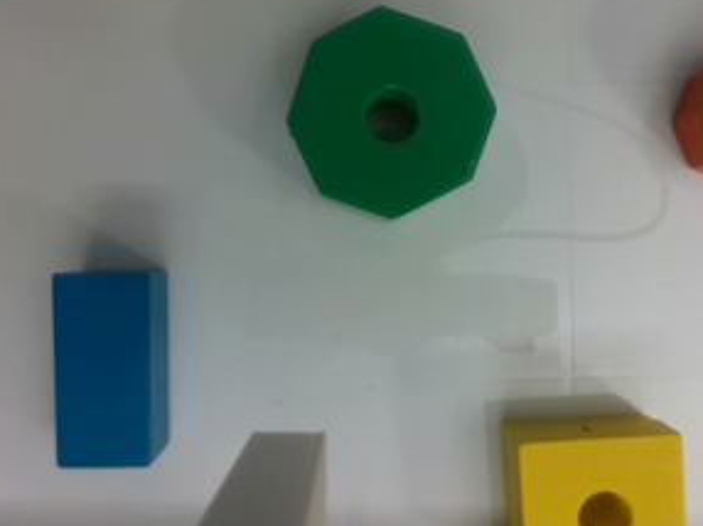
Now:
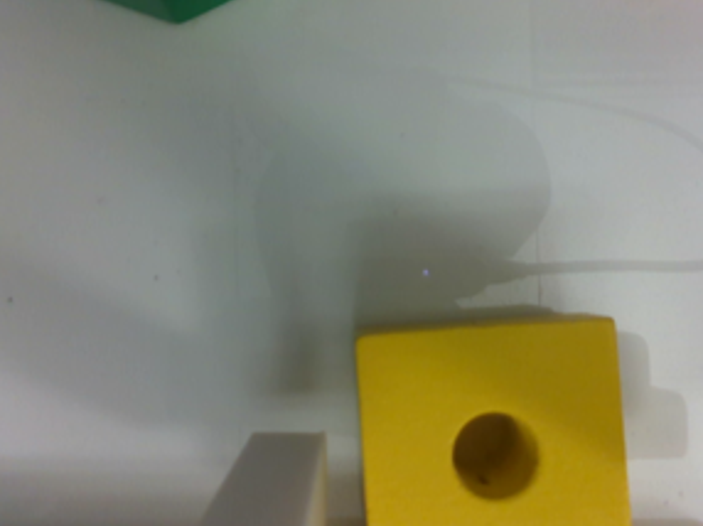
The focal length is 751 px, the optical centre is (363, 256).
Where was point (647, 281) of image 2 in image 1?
[699, 391]
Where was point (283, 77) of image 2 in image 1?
[455, 255]
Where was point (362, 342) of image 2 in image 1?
[522, 448]
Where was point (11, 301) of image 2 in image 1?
[278, 402]
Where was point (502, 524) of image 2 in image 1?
out of view
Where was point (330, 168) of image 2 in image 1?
[485, 315]
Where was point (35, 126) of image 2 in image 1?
[294, 289]
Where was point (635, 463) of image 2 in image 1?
[687, 511]
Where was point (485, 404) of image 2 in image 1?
[599, 486]
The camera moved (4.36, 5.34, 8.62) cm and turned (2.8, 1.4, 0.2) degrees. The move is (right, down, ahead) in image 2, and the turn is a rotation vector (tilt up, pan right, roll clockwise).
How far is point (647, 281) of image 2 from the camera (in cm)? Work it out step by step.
Match in image 1: (699, 391)
Lens distortion: small
With the camera's turn undone = (699, 391) rotated by (-2.8, -1.4, -0.2) degrees = (681, 426)
Disparity in y = 426 - 281 = 145 px
Pixels from centre = 426 - 256 = 170 px
Depth = (focal length × move down - pixels from centre × move ahead) / disparity = (751 × 5.34 - 170 × 8.62) / 145 = (4010.34 - 1465.4) / 145 = 2544.94 / 145 = 17.6 cm
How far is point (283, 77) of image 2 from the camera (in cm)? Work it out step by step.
Match in image 1: (455, 255)
Lens distortion: small
With the camera's turn undone = (455, 255) rotated by (-2.8, -1.4, -0.2) degrees = (437, 291)
Disparity in y = 291 - 77 = 214 px
Pixels from centre = 291 - 256 = 35 px
Depth = (focal length × move down - pixels from centre × move ahead) / disparity = (751 × 5.34 - 35 × 8.62) / 214 = (4010.34 - 301.7) / 214 = 3708.64 / 214 = 17.3 cm
